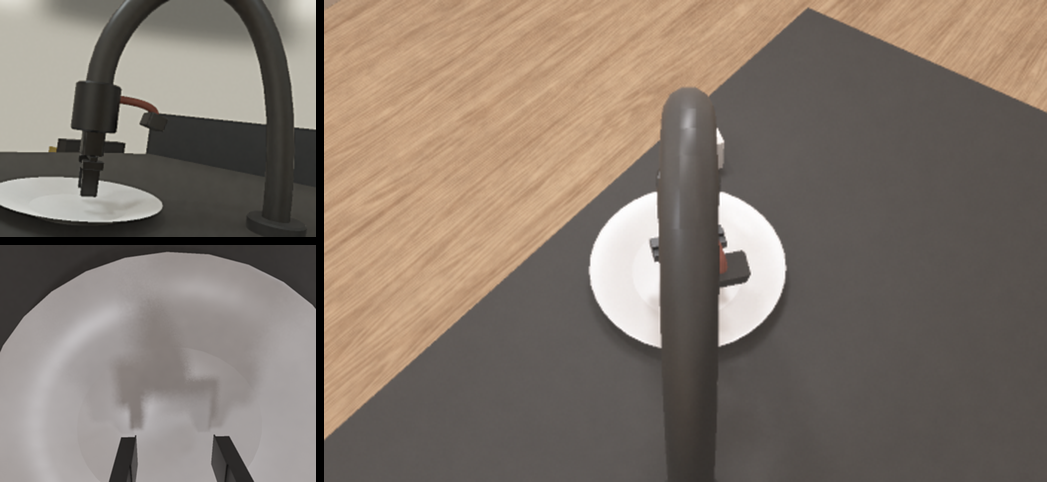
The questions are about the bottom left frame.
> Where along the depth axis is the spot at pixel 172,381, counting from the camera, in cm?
About 13.7 cm.
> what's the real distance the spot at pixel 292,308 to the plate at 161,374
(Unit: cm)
Roughly 8.8 cm in a straight line.
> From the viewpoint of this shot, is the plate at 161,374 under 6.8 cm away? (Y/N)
N
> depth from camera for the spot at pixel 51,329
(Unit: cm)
Estimated at 11.2 cm.
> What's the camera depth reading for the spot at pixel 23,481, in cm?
The spot at pixel 23,481 sits about 14.2 cm away.
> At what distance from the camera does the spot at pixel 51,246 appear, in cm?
Its depth is about 11.7 cm.
